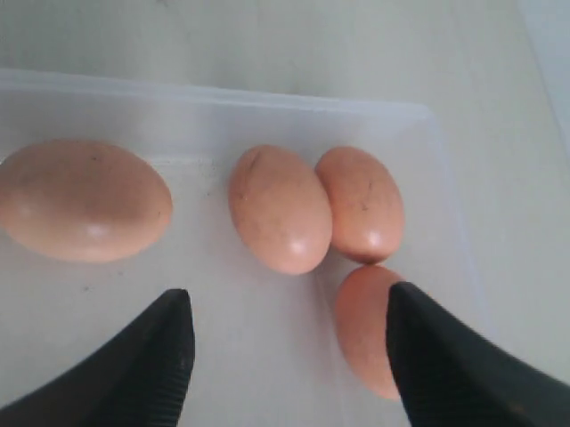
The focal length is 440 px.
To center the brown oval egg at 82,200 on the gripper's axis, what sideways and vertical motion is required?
left by 6.4cm, up by 2.4cm
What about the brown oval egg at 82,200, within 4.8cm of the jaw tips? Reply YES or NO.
NO
